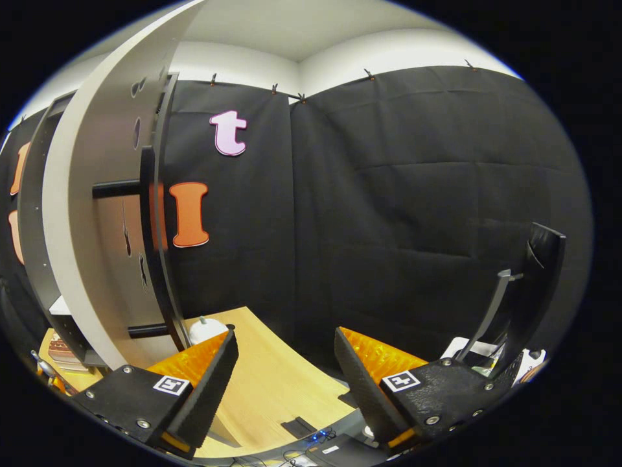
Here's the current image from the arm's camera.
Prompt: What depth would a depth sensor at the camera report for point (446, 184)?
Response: 23.2 inches

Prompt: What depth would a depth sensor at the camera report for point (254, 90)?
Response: 35.9 inches

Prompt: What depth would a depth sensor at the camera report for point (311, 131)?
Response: 40.9 inches

